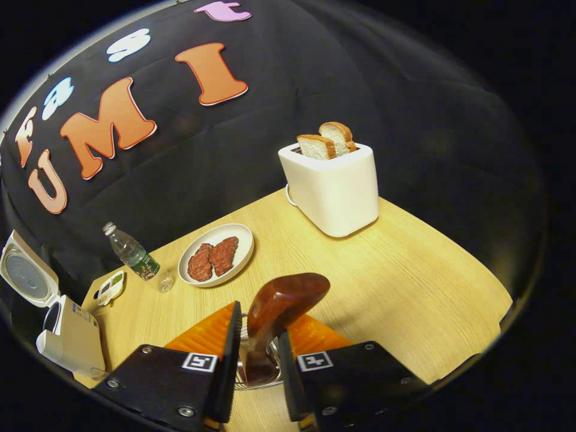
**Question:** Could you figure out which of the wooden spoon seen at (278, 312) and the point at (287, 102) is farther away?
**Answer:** The point at (287, 102) is further away.

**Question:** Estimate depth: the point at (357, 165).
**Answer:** It's 272 mm away.

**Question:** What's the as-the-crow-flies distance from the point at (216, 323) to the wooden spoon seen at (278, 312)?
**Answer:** I'd say 52 mm.

